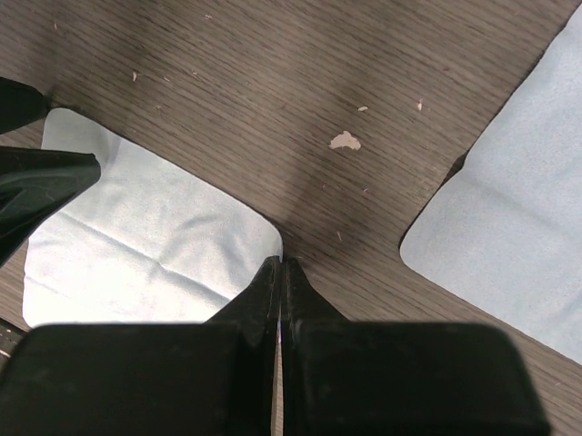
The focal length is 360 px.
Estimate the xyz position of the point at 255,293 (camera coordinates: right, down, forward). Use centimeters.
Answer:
(-0.8, 2.0, 10.0)

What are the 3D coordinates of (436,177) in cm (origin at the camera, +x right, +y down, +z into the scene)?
(5.3, -1.6, 12.7)

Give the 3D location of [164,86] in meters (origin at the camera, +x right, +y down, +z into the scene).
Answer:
(-0.046, -0.051, 0.134)

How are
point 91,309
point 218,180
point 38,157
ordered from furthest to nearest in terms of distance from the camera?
point 91,309 → point 218,180 → point 38,157

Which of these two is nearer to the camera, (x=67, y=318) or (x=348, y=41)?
(x=348, y=41)

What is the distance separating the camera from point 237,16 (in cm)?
11.9

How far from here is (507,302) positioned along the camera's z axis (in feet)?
0.458

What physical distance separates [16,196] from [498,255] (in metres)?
0.169

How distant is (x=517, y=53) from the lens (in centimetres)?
10.7

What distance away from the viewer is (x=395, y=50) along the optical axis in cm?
11.3

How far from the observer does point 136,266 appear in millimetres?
171

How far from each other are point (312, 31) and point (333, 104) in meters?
0.024

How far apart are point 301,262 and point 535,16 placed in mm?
113

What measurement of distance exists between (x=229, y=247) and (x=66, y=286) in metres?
0.100

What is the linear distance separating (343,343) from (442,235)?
11.5 cm

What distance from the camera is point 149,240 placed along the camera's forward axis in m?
0.164

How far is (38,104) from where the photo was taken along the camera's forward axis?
142 mm

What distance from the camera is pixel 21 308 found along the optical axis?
203 mm

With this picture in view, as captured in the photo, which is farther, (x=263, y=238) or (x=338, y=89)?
(x=263, y=238)

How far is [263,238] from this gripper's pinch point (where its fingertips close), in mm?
13

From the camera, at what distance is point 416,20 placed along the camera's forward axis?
0.109 metres

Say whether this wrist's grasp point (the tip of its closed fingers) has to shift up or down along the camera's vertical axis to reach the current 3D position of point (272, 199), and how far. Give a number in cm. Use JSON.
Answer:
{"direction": "up", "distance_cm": 2.7}

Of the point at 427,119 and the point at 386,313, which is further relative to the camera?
the point at 386,313

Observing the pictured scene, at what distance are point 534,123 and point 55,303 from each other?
0.773 ft

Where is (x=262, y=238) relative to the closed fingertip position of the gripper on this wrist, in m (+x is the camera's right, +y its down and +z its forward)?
(-0.008, -0.011, 0.002)

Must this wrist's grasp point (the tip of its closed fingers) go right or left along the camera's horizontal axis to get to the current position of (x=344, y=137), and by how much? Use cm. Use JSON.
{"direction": "right", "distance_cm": 2.3}

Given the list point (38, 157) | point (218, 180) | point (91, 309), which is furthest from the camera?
point (91, 309)
